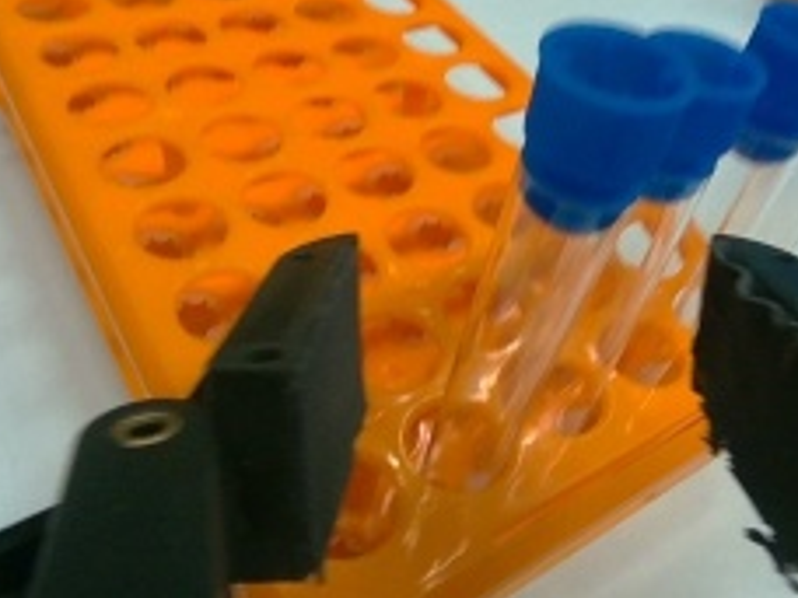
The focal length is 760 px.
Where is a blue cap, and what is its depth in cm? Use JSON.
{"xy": [726, 71], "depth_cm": 9.6}
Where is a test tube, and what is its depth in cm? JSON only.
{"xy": [516, 337], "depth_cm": 10.7}
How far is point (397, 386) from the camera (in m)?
0.140
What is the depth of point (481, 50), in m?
0.219
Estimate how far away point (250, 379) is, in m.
0.071
